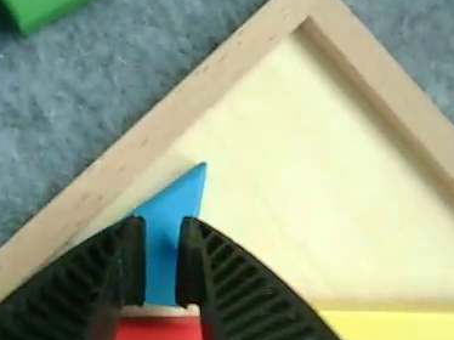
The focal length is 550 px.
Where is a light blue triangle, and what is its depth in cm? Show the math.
Location: (185, 197)
Endpoints: (144, 301), (172, 182)
Apparent size = sqrt((172 - 144)**2 + (301 - 182)**2) = 122 px
Actual size ~ 2.8 cm
Distance = focal length * actual size / apparent size = 550 * 2.8 / 122 = 12.6 cm
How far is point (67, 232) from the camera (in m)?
0.125
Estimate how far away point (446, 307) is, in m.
0.142
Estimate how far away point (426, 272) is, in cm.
14.5
